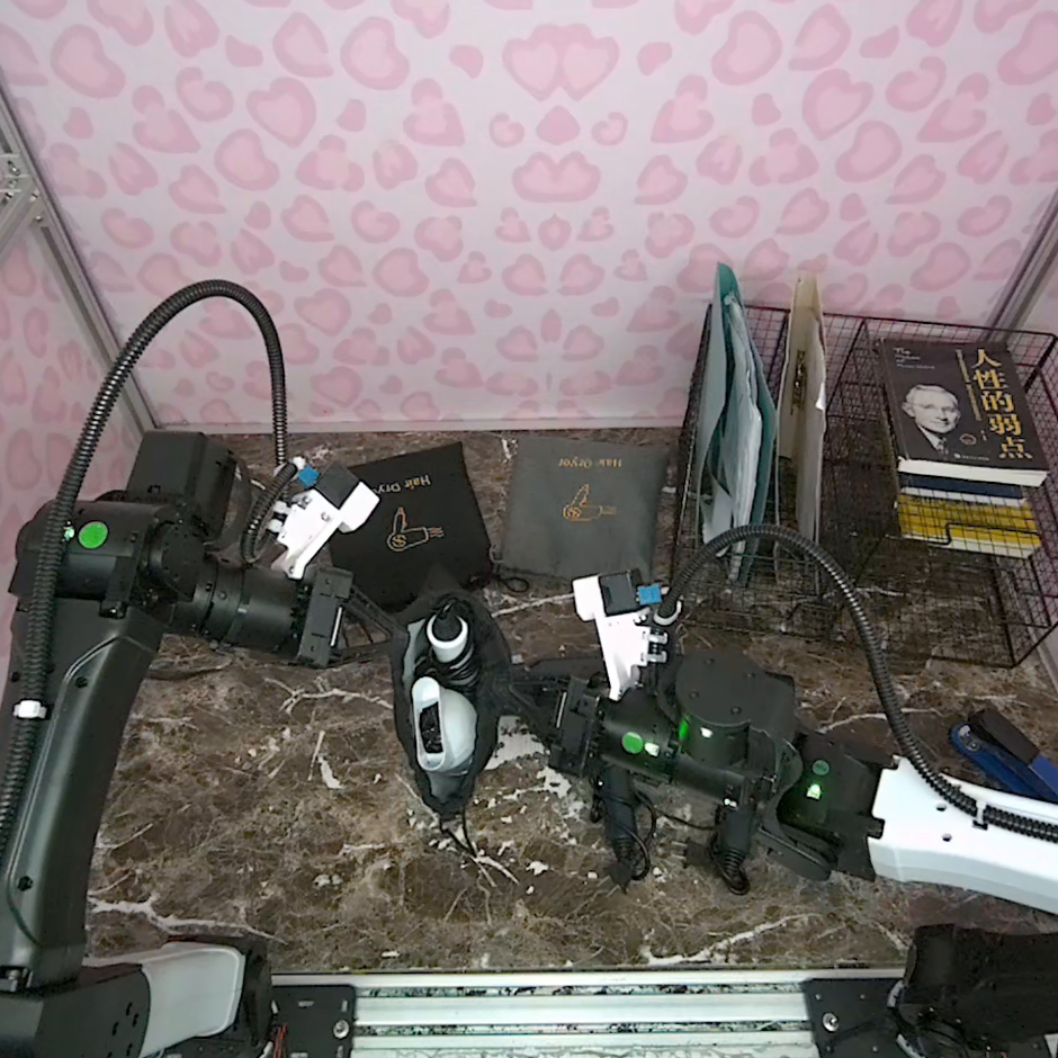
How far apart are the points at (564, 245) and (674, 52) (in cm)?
24.9
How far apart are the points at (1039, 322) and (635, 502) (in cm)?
56.6
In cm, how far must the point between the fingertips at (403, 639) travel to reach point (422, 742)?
8.7
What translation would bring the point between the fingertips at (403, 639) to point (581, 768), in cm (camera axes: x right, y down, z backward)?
13.1, 8.1, 5.5
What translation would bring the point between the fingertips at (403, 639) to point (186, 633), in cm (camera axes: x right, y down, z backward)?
-12.8, -2.2, 10.1
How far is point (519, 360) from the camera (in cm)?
118.9
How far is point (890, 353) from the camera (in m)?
1.004
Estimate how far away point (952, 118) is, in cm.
93.0
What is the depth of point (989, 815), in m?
0.496
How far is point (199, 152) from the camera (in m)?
0.953
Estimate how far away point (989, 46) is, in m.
0.877
